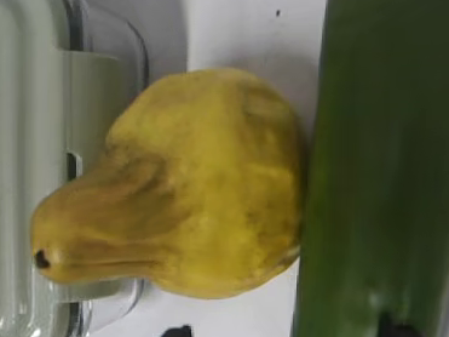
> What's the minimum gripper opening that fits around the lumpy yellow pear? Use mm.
About 62 millimetres
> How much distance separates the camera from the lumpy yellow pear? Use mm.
About 162 millimetres
